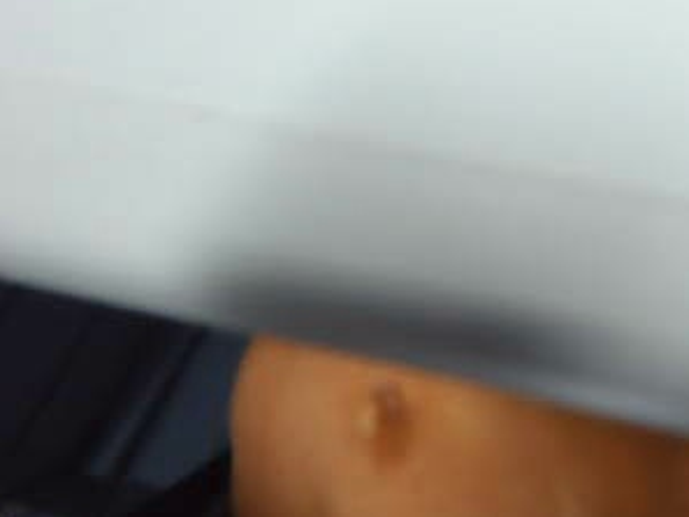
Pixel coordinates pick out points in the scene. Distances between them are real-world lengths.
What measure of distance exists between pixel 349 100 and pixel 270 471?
4.2 centimetres

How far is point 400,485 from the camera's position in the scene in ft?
0.28

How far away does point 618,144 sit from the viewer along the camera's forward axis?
0.203 ft

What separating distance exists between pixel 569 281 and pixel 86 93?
0.04 metres

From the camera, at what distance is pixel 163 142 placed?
2.89 inches

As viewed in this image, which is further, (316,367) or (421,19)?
(316,367)

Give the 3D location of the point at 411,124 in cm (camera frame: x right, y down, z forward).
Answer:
(0.4, -0.9, 6.7)

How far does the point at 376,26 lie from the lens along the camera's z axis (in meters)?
0.07

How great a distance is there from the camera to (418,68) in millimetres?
68

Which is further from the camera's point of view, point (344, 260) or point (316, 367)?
point (316, 367)

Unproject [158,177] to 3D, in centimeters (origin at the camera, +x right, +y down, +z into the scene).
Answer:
(-1.2, -0.5, 7.3)

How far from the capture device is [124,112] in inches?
2.95

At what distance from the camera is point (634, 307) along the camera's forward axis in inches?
2.40

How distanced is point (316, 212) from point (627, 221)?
0.066 feet

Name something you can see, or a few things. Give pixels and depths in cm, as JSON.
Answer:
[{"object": "oven", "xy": [499, 63], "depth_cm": 6.6}]

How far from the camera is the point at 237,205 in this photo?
0.233 ft

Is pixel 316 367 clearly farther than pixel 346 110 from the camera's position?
Yes

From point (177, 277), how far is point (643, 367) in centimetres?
3.2
